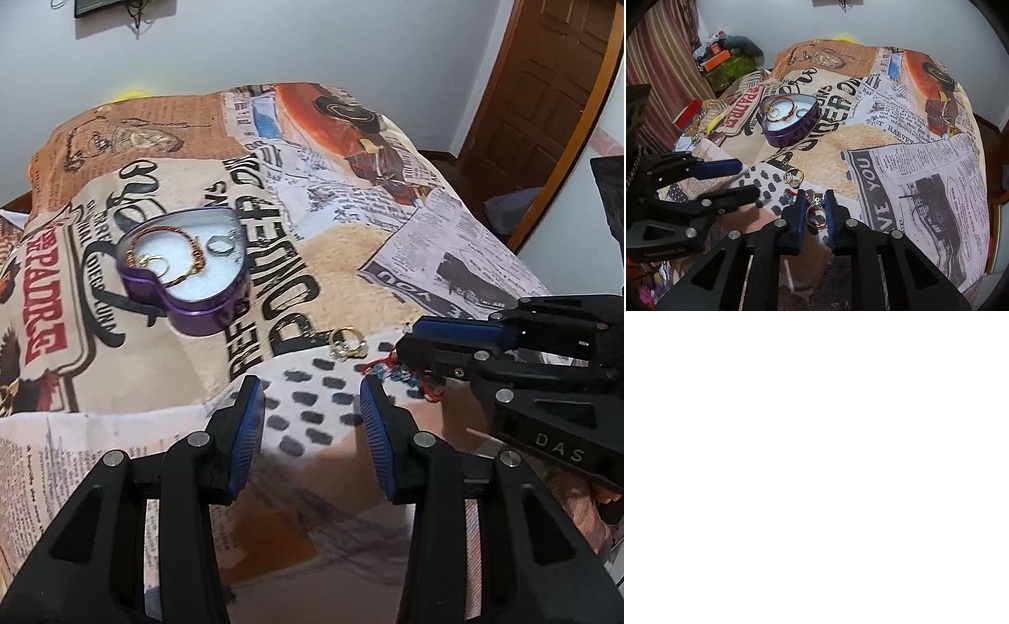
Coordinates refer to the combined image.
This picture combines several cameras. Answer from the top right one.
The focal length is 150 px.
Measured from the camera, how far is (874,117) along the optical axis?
0.648 feet

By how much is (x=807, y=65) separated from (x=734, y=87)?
2.707 ft

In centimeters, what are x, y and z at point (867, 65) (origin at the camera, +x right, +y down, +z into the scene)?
(20.9, -35.4, 45.7)

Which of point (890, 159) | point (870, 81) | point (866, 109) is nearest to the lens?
point (890, 159)

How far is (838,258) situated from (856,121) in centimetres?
17.7

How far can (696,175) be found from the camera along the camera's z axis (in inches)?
4.44

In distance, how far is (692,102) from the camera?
83.9cm

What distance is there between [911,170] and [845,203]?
107mm

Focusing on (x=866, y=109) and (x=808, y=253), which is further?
(x=866, y=109)

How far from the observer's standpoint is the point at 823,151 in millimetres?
164

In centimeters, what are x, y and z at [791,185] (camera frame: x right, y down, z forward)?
(-2.1, 2.7, 14.5)

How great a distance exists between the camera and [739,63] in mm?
1209

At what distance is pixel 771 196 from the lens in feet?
0.452

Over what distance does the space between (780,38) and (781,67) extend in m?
1.094

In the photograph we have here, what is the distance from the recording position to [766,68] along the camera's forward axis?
147.6cm

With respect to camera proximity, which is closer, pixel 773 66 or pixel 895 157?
pixel 895 157

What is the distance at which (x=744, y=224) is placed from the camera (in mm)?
118
